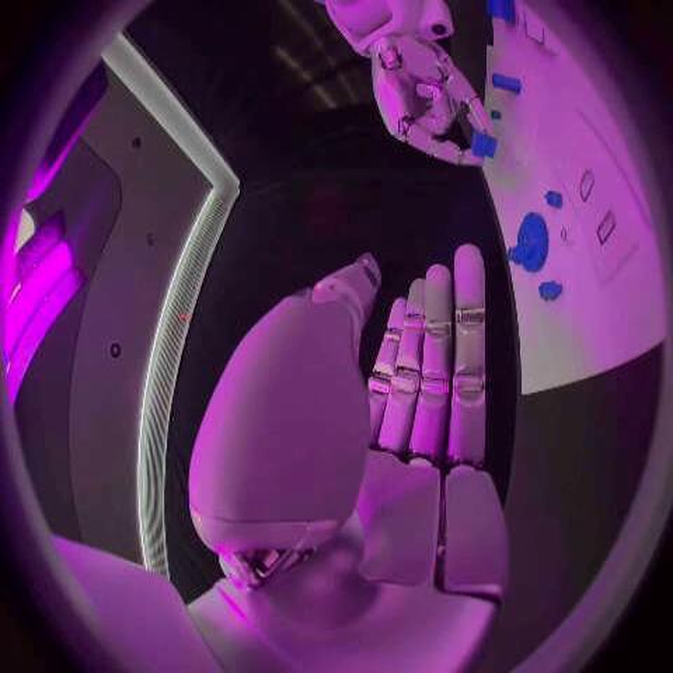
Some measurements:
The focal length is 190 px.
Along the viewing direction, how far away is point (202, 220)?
89.3 cm
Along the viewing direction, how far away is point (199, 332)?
79.3 cm
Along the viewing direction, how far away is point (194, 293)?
88.6 cm
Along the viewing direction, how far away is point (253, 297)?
70.6 cm
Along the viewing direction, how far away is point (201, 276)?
91.1 cm
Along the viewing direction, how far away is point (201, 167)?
83.7 cm
